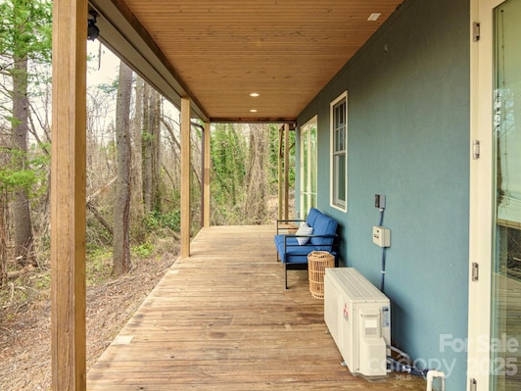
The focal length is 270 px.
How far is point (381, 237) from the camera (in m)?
2.38
